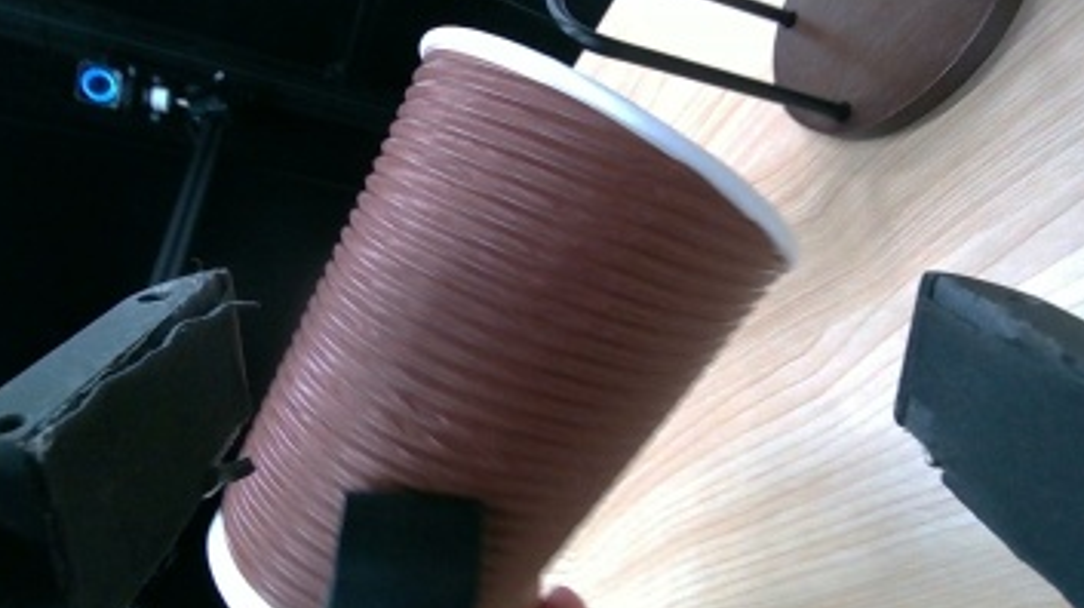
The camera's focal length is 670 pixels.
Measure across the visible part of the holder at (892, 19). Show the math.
Actual size ~ 15.1 cm
Opposite edges: (551, 12), (1017, 12)
Size in the image = 1017 - 551 = 466 px
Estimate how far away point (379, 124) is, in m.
1.47
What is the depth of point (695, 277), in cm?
9.1
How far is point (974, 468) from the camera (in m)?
0.09
